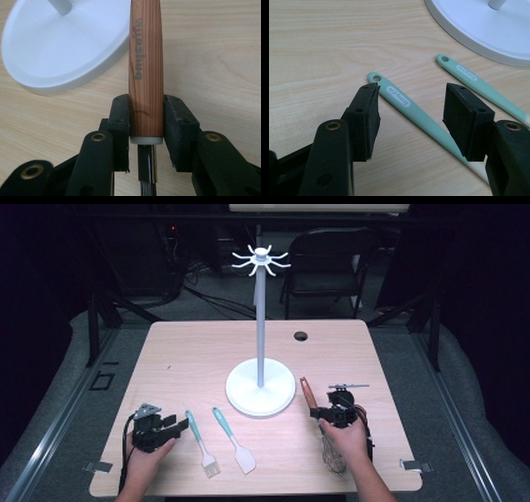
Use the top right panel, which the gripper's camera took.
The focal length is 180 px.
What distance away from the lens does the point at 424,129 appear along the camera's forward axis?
0.14 m

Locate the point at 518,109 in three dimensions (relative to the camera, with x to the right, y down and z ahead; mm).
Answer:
(119, 12, 174)

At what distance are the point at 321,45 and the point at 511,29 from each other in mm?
243

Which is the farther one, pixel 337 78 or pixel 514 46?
pixel 514 46

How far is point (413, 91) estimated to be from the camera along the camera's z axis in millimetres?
164

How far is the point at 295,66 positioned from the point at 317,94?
0.03 meters

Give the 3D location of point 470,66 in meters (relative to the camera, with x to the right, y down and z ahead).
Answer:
(0.080, -0.035, 0.199)

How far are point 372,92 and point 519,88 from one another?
0.18 m

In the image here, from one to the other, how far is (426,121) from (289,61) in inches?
4.95

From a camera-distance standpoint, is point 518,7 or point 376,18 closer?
point 376,18

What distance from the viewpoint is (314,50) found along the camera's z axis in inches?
6.34

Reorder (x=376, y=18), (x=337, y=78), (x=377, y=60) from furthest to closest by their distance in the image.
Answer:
(x=376, y=18)
(x=377, y=60)
(x=337, y=78)

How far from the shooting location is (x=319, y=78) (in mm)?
148

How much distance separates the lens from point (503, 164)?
6.8 cm

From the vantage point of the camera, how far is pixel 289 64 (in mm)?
148

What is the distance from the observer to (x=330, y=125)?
0.244 feet

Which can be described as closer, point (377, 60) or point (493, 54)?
point (377, 60)

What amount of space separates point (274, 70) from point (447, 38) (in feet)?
0.60

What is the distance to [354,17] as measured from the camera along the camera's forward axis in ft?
0.64

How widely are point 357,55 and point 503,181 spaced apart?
0.15m

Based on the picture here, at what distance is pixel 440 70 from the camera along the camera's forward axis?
0.18 m

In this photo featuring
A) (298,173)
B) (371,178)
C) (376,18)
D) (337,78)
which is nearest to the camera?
(298,173)

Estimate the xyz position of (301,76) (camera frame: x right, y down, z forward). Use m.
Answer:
(-0.080, -0.018, 0.146)
